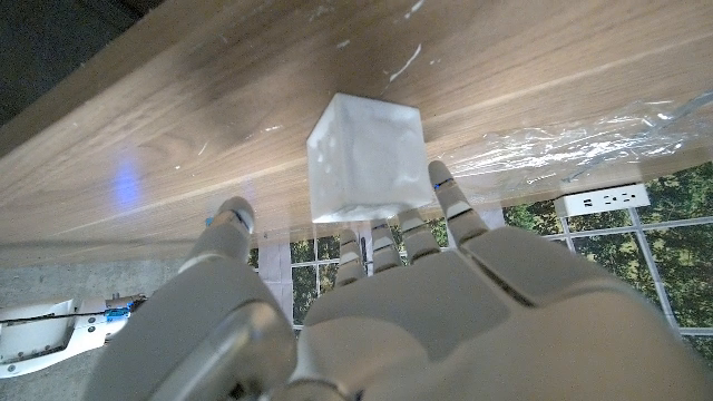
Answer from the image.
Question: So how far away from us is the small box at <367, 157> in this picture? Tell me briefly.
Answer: Roughly 12.5 cm.

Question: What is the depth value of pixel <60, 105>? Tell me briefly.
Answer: 12.3 cm from the camera.

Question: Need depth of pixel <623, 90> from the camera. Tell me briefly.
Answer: That's 15.5 cm.

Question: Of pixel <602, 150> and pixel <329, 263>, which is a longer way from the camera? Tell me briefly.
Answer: I'd go with pixel <329, 263>.

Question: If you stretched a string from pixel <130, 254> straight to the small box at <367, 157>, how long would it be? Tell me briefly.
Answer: Close to 87.5 cm.

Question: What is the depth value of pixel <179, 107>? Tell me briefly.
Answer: That's 12.2 cm.

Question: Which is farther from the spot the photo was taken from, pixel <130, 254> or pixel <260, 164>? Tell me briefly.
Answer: Pixel <130, 254> is more distant.

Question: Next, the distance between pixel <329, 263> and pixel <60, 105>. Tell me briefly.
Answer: It's about 78.0 cm.

